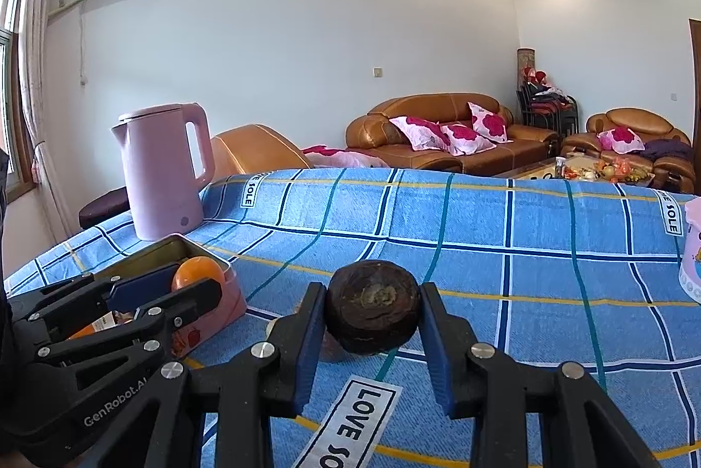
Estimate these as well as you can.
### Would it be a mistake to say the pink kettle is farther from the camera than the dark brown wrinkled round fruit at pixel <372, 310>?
no

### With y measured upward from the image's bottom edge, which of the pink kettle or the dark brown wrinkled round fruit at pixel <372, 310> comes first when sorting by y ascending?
the dark brown wrinkled round fruit

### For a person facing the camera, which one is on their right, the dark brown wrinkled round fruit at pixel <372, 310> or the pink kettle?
the pink kettle

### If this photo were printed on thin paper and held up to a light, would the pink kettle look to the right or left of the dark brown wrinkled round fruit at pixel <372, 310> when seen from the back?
right

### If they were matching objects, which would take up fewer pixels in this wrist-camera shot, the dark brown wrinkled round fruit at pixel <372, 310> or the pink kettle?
the pink kettle

